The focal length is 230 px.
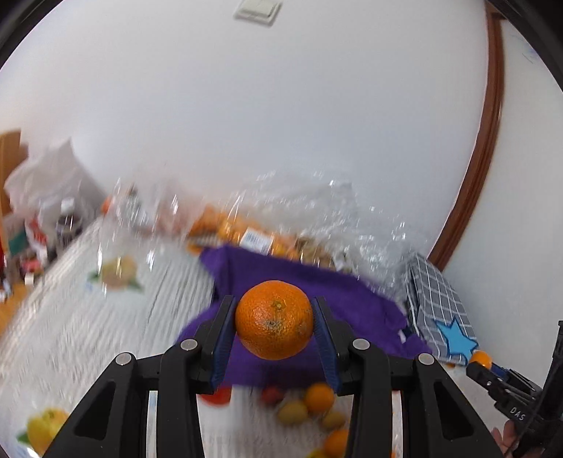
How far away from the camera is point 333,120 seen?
0.481 metres

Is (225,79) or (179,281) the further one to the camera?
(225,79)

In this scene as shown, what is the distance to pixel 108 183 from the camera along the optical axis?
0.439 metres

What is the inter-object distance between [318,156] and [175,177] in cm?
33.9

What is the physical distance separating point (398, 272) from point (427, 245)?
0.368m

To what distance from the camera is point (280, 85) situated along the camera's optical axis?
43.0 centimetres

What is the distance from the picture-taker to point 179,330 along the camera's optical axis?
219mm

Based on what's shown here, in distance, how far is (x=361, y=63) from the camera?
1.384 feet

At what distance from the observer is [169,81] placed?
378mm

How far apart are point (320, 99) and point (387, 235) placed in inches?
13.26

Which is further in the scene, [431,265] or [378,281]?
[431,265]

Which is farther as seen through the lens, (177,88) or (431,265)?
(431,265)

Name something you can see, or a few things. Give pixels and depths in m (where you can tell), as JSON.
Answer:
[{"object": "purple towel", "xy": [351, 305], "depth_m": 0.384}, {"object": "worktop", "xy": [77, 320]}]

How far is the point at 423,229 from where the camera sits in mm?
656

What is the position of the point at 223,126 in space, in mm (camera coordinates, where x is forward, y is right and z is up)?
(448, -126, 228)

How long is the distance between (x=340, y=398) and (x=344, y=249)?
11.91 inches

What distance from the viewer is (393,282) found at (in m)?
0.428

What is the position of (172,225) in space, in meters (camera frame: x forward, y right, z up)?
(0.337, -0.177, 0.008)
